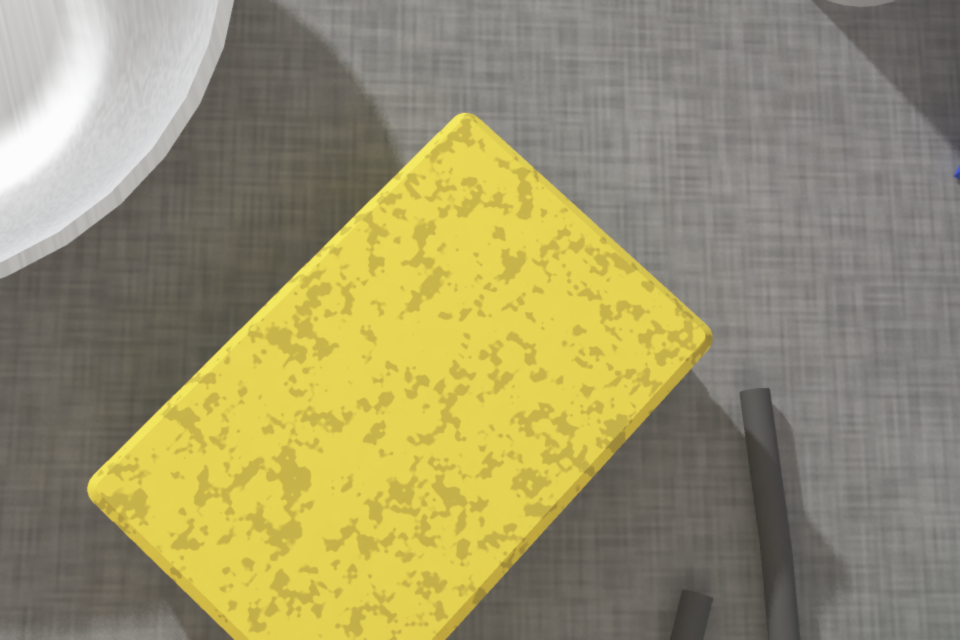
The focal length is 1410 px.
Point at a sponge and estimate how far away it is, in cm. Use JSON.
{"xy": [404, 407], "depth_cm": 27.3}
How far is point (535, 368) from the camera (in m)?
0.277
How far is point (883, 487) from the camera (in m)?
0.308
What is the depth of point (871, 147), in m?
0.325
